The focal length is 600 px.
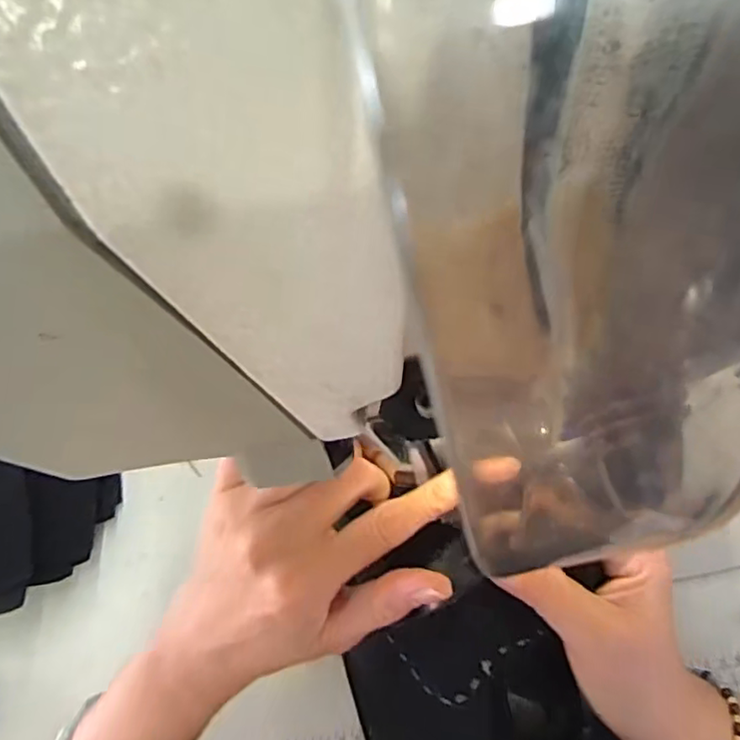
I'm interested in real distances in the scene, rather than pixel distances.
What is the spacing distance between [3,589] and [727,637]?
47.5 centimetres

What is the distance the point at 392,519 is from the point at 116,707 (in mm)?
154

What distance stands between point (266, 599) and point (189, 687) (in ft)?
0.228

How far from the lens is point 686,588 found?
0.387 metres

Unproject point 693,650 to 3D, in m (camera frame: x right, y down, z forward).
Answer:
(0.211, 0.177, 0.378)

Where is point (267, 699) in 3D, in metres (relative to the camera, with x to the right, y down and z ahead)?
(-0.058, 0.209, 0.430)

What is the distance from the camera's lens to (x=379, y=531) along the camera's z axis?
248 millimetres

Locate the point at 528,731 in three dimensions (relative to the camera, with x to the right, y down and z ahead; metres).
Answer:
(0.097, 0.205, 0.361)

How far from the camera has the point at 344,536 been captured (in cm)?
24.7

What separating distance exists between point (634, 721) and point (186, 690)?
7.27 inches

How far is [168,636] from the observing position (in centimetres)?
28.2

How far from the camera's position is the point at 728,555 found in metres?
0.381

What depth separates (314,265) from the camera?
0.250 feet

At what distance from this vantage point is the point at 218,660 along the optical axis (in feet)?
0.886

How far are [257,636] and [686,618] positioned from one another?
0.287 metres

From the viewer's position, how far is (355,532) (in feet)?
0.814

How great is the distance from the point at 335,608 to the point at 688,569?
26.2 cm

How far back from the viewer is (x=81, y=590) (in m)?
0.499
